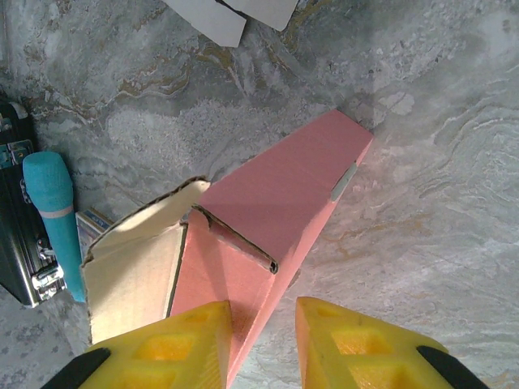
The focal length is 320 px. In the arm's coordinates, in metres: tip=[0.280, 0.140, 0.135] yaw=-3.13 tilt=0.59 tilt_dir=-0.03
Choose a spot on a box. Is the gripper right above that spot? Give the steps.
Box: at (209, 247)
Going straight down, the gripper lands at: (264, 314)
Offset right in the picture ≈ -0.013 m
Offset up in the picture ≈ 0.023 m
Picture right, in the arm's axes = (cos(yaw), sin(yaw)) = (cos(-3.13), sin(-3.13)) = (-1.000, -0.012)
Picture up, in the arm's axes = (-sin(yaw), cos(yaw)) = (0.012, -1.000)
Move = offset right * picture right + offset up * picture up = -0.013 * (-1.000, -0.012) + 0.023 * (0.012, -1.000) = (0.013, -0.023) m
Goal = tip + move = (0.280, 0.140) + (0.013, -0.023) = (0.293, 0.117) m
Length of the move = sqrt(0.013^2 + (-0.023)^2) = 0.026 m
Lined up (within 0.02 m)? 0.026 >= 0.02, so no
